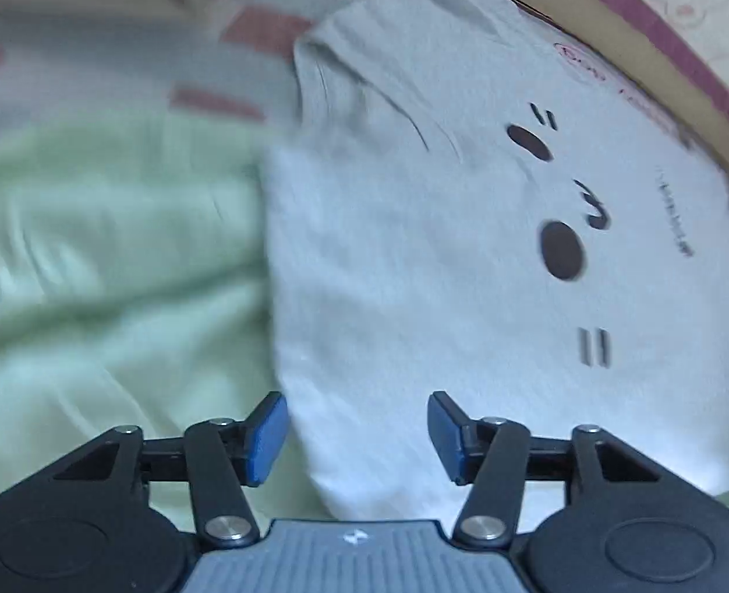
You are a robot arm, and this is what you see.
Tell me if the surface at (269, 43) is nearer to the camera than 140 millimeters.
no
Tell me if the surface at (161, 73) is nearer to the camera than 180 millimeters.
no
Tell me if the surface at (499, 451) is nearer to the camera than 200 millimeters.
yes
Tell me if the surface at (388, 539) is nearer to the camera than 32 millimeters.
no
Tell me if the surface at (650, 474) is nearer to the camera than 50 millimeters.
no
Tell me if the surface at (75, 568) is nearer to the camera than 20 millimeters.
no
